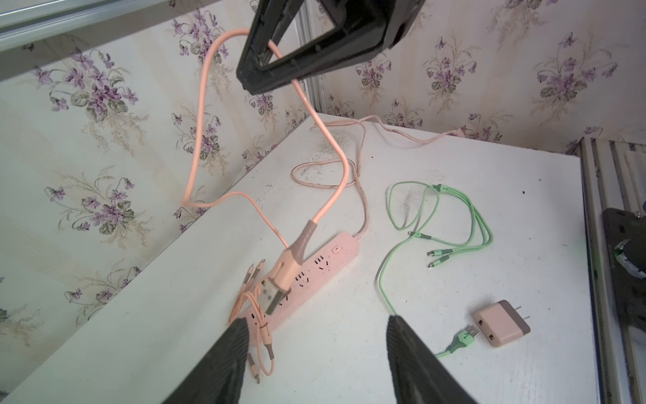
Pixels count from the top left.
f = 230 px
**How much is the width of the loose charger located at (499,327)?**
0.051 m

**From this vantage point, how far off is the loose charger located at (499,327)?**
0.294 m

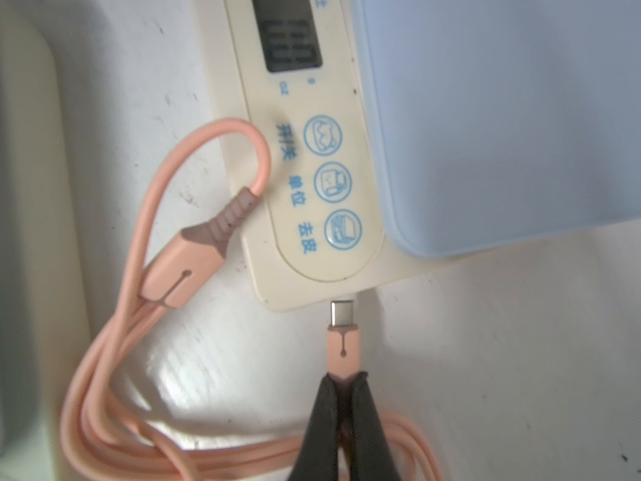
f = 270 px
**How much is the width of the USB-C plug located at (342,332)?**
0.010 m

**From this vantage point, how far off is the USB-C plug located at (342,332)?**
0.085 m

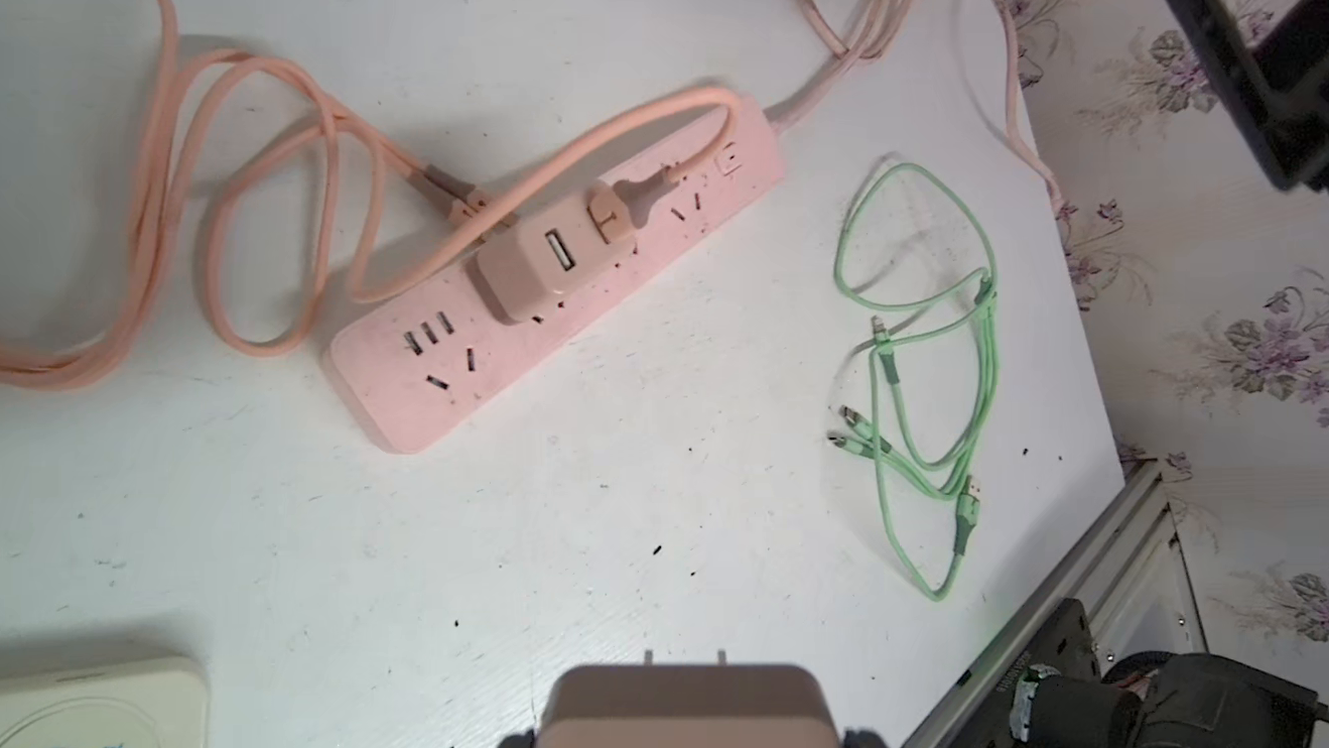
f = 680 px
**From this vantage point, how far off is the pink adapter located at (544,264)?**
0.208 m

